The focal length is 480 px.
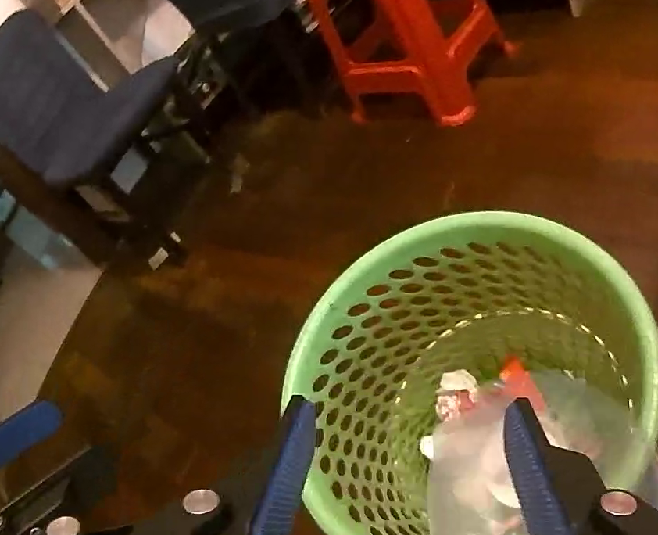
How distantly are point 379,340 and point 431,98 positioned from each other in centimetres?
81.1

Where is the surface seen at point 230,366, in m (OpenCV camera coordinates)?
(-0.214, 0.208, 1.005)

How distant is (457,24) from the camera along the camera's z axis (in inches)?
42.71

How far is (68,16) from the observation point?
1.194 meters

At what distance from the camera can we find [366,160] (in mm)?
1166

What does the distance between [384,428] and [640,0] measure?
1.412 m

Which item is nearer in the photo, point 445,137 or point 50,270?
point 445,137

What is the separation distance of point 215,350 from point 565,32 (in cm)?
122.8

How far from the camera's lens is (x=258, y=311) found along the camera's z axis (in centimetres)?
105.3

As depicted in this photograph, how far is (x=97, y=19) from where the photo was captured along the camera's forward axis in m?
1.297

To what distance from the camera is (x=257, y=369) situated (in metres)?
0.963

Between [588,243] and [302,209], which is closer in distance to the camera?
[588,243]

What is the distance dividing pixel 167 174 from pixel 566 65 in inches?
52.16

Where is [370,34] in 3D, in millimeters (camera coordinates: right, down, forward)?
(95, -637, 1209)

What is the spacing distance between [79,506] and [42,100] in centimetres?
151.1

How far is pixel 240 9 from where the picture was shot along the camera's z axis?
3.897ft

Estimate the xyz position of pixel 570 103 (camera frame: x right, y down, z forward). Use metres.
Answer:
(0.532, -0.381, 0.949)

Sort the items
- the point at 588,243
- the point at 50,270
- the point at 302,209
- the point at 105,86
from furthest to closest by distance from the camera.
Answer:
1. the point at 50,270
2. the point at 105,86
3. the point at 302,209
4. the point at 588,243

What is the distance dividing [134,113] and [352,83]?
0.557 metres

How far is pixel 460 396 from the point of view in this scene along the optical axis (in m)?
0.461

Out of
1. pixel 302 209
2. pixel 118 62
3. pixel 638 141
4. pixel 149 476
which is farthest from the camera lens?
pixel 118 62

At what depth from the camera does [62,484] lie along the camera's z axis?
12.4cm
